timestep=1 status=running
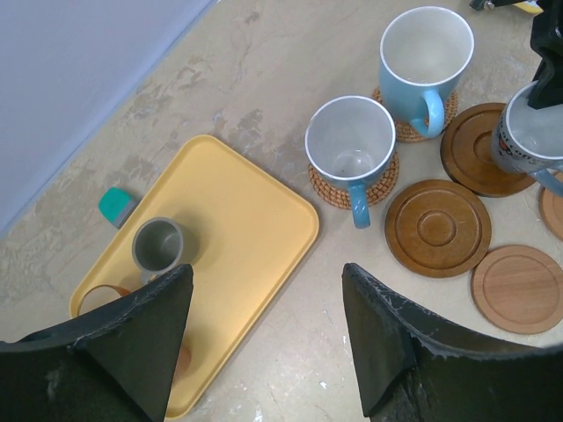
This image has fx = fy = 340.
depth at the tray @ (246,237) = 42.6 cm
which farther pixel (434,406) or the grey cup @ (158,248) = the grey cup @ (158,248)
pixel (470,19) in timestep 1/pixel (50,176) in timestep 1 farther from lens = pixel (50,176) in timestep 1
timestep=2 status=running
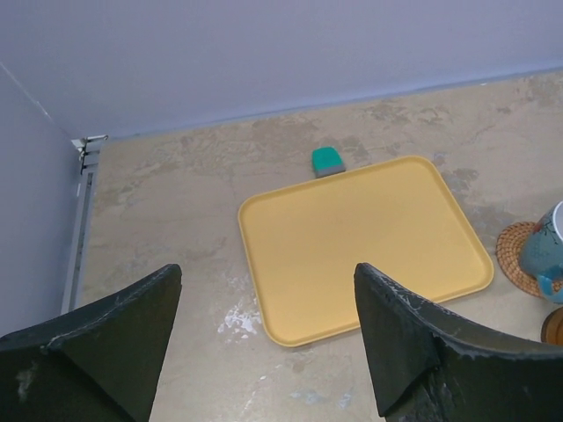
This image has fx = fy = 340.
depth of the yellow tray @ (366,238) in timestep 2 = 47.9 cm
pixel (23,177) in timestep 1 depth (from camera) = 50.6 cm
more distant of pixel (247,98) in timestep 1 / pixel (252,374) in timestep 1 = pixel (247,98) in timestep 1
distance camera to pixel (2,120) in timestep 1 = 43.7 cm
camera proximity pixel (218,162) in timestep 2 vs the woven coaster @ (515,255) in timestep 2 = the woven coaster @ (515,255) in timestep 2
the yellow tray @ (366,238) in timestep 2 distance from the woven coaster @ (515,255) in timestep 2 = 19.7 cm
